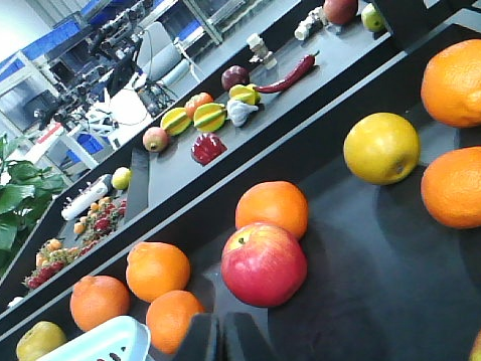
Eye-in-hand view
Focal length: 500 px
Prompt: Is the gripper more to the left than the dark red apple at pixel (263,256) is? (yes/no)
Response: Yes

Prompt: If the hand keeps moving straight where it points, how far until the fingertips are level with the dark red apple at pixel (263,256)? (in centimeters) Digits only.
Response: 38.0

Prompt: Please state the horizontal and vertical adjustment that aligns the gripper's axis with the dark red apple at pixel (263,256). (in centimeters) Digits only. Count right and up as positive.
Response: [4.9, -14.7]

